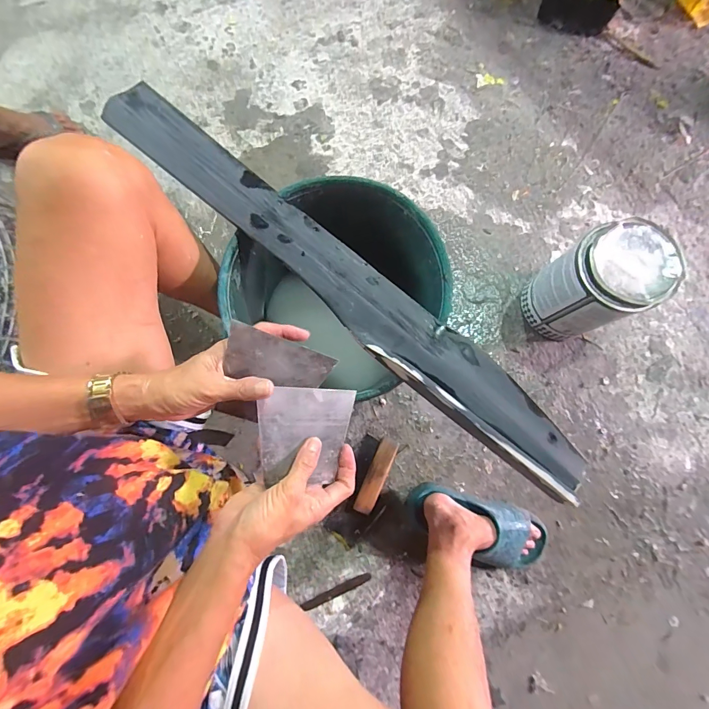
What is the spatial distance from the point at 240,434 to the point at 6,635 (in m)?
0.569

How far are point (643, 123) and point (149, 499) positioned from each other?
4.270ft

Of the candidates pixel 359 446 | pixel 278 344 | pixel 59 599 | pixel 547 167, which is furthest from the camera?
pixel 547 167

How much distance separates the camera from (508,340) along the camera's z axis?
2.625 feet

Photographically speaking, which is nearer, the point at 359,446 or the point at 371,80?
the point at 359,446

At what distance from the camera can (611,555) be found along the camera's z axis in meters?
0.734

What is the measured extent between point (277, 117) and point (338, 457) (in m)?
0.870

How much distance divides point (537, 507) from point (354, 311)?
23.59 inches

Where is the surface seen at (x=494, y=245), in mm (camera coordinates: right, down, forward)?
(324, -253, 843)

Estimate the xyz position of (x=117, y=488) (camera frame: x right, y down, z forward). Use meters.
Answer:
(-0.207, 0.117, 0.318)

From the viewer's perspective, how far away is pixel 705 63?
0.955m

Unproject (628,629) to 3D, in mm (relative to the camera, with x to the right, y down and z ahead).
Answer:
(535, 537, 710)

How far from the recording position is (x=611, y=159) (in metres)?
0.895

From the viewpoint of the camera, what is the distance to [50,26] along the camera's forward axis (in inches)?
36.18

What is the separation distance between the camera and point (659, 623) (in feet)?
2.370

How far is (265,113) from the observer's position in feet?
2.923

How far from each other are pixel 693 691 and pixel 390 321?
0.944 metres

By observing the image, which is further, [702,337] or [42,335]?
[702,337]

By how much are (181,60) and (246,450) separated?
976 millimetres

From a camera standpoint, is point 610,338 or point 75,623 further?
point 610,338

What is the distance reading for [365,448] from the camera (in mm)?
752

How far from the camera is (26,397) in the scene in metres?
0.316

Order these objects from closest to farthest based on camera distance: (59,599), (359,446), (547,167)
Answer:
(59,599) < (359,446) < (547,167)
